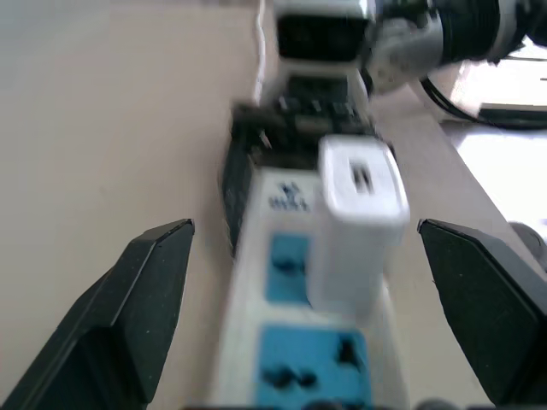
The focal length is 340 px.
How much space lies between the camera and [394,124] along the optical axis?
291 millimetres

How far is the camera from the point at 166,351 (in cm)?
8.0

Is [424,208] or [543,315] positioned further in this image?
[424,208]

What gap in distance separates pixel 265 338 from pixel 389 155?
7.2 cm

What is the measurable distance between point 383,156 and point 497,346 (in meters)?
0.062

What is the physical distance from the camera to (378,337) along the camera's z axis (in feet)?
0.357

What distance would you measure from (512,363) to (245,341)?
0.228 ft

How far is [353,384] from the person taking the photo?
0.098 metres

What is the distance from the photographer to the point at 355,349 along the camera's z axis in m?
0.105

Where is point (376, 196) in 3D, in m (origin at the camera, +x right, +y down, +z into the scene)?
(0.030, -0.003, 0.097)

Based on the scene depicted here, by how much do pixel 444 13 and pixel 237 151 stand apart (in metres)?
0.189

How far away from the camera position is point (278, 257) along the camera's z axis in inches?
5.07

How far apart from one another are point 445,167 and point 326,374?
19.8 cm

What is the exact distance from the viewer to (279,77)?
18.9cm

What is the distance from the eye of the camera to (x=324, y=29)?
0.489ft

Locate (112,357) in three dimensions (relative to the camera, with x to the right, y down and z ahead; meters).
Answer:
(-0.030, 0.028, 0.062)

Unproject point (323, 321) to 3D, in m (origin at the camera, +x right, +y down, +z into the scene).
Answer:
(0.017, 0.038, 0.112)

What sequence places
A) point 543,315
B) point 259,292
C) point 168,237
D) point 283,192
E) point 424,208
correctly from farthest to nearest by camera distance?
1. point 424,208
2. point 283,192
3. point 259,292
4. point 168,237
5. point 543,315

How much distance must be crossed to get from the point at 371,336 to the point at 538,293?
56mm

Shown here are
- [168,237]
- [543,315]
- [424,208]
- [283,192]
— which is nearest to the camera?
[543,315]

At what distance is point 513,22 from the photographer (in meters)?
0.238

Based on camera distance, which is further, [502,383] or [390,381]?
[390,381]

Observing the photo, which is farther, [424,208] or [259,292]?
[424,208]
